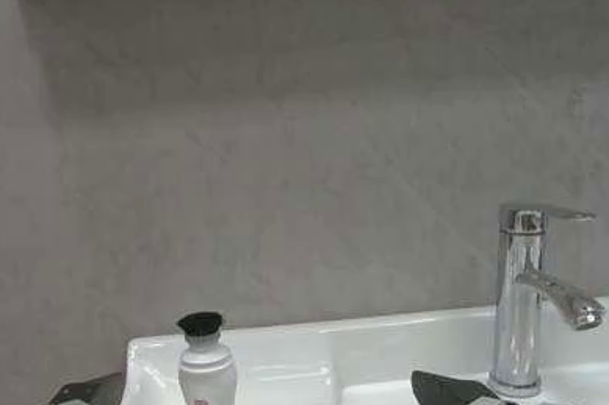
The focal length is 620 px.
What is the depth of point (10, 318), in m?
0.657
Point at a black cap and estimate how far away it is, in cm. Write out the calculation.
Location: (198, 324)
Edges: (177, 324), (221, 324)
Size in pixels = 221 − 177 = 44 px
Actual size ≈ 3.2 cm
Depth = focal length × actual size ÷ size in pixels = 620 × 3.2 ÷ 44 = 45.1 cm
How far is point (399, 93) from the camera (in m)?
0.639
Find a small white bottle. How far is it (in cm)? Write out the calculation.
Location: (209, 376)
Edges: (180, 366), (233, 364)
Size in pixels = √((233 − 180)² + (366 − 364)²) = 53 px
Actual size ≈ 3.8 cm
Depth = focal length × actual size ÷ size in pixels = 620 × 3.8 ÷ 53 = 44.5 cm
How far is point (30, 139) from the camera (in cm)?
62.9
